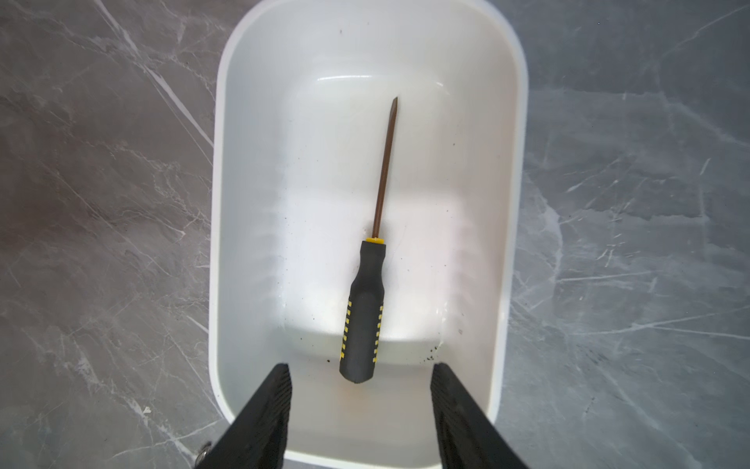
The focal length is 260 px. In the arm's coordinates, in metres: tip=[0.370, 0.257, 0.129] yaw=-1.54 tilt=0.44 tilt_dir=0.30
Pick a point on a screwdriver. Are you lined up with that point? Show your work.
Screwdriver: pixel (363, 309)
Going straight down, the gripper lands at: (380, 300)
Error right in the image ≈ -0.010 m
Error up in the image ≈ -0.005 m
Image right, in the arm's axes = (cos(yaw), sin(yaw)) = (cos(-1.54), sin(-1.54)) = (0.031, -1.000)
Image up, in the arm's axes = (-sin(yaw), cos(yaw)) = (1.000, 0.031)
Move = error right · image right + error up · image up = -0.010 · (0.031, -1.000) + (-0.005) · (1.000, 0.031) = (-0.005, 0.010) m
Goal = tip + move = (0.370, 0.257) + (-0.005, 0.010) = (0.365, 0.267) m
Distance to move = √((-0.005)² + 0.010²) = 0.011 m
Lined up (within 0.02 m)? 0.011 < 0.02, so yes
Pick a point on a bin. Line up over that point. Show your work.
Bin: pixel (513, 162)
Going straight down, the gripper lands at: (380, 300)
Error right in the image ≈ 0.069 m
Error up in the image ≈ 0.079 m
Image right, in the arm's axes = (cos(yaw), sin(yaw)) = (cos(-1.54), sin(-1.54)) = (0.031, -1.000)
Image up, in the arm's axes = (-sin(yaw), cos(yaw)) = (1.000, 0.031)
Move = error right · image right + error up · image up = 0.069 · (0.031, -1.000) + 0.079 · (1.000, 0.031) = (0.081, -0.067) m
Goal = tip + move = (0.370, 0.257) + (0.081, -0.067) = (0.451, 0.190) m
Distance to move = √(0.081² + (-0.067)²) = 0.105 m
Already lined up (within 0.02 m)? 0.105 ≥ 0.02, so no
